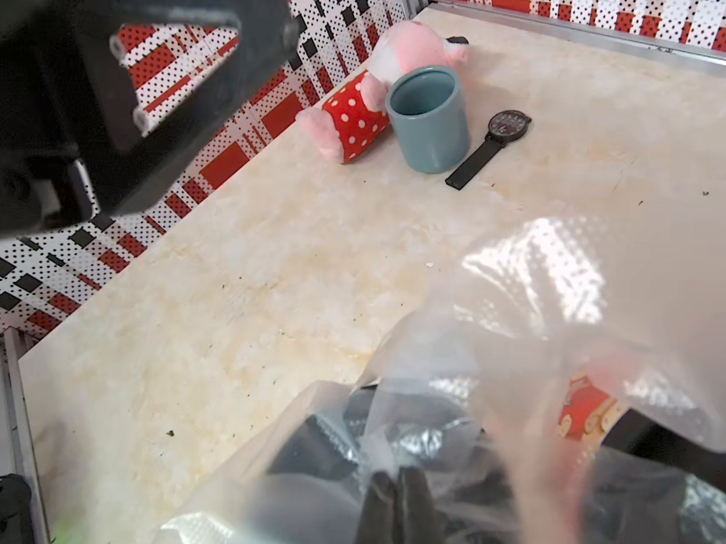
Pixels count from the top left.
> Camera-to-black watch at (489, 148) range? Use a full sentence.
Along the camera's viewing axis, the black watch at (489, 148) is 438 millimetres out.
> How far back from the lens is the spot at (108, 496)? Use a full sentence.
Along the camera's viewing axis, the spot at (108, 496) is 389 millimetres out.
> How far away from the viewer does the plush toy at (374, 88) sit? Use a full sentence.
The plush toy at (374, 88) sits 439 millimetres from the camera.
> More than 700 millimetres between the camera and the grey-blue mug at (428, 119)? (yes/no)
No
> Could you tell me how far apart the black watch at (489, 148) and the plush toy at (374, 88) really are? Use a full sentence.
As the crow flies, the black watch at (489, 148) to the plush toy at (374, 88) is 134 millimetres.
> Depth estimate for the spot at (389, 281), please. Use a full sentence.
From the lens, the spot at (389, 281) is about 398 millimetres away.
